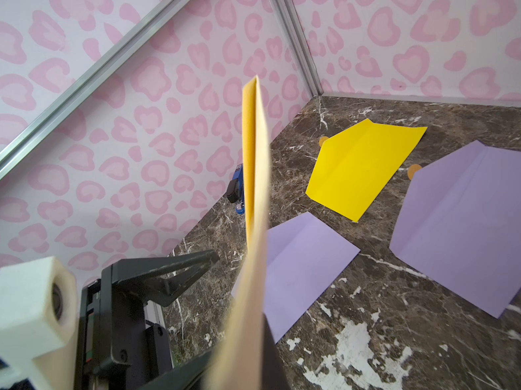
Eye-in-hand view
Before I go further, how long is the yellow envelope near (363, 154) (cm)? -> The span of the yellow envelope near (363, 154) along its longest direction is 21.1 centimeters.
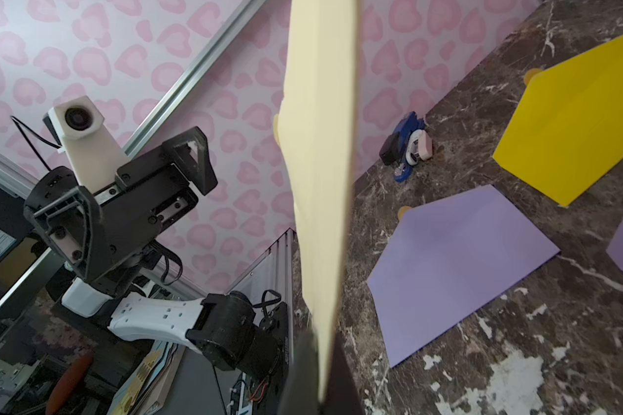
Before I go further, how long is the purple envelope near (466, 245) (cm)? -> The span of the purple envelope near (466, 245) along its longest direction is 21.8 centimeters.
